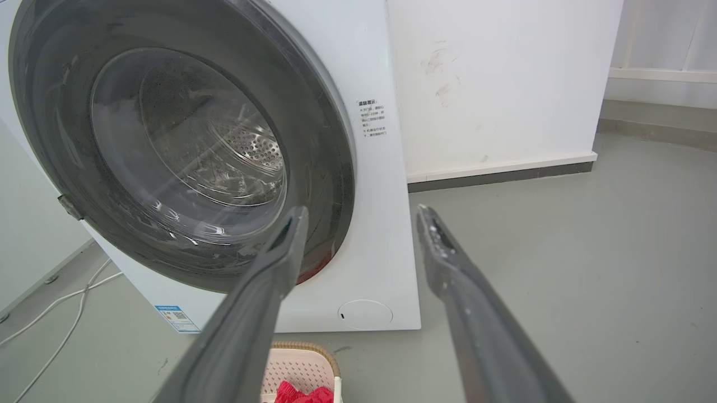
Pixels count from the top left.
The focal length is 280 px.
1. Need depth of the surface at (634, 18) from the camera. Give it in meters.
1.062 meters.
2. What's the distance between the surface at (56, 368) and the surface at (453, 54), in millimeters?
1487 millimeters.
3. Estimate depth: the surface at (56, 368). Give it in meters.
0.733 meters.
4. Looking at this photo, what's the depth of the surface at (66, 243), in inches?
43.1 inches.
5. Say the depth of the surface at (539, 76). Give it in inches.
32.4 inches.
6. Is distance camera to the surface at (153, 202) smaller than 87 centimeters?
Yes.
